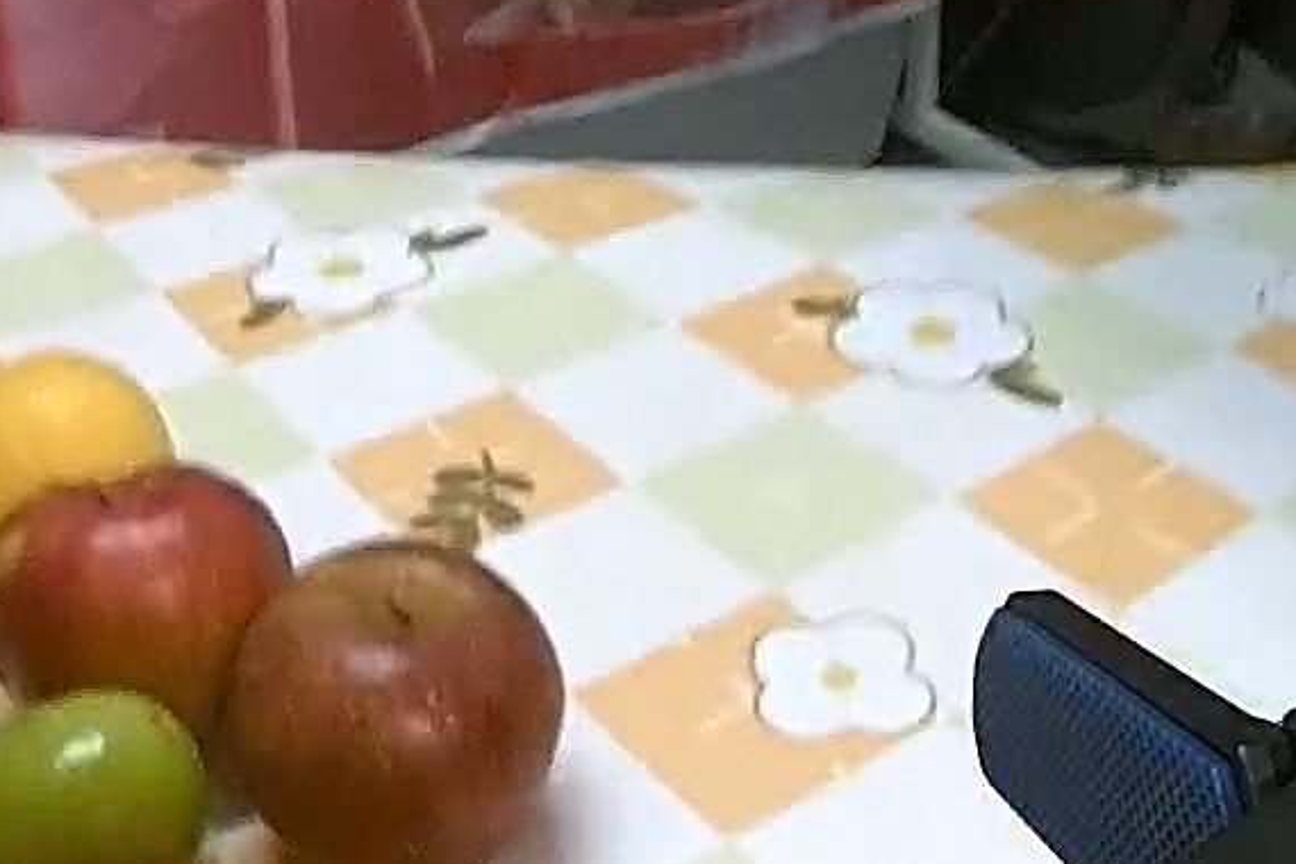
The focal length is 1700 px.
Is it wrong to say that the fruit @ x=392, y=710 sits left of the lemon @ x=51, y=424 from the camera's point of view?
yes
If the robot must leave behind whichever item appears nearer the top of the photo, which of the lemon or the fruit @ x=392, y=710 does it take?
the fruit
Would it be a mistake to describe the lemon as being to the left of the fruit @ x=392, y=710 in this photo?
no
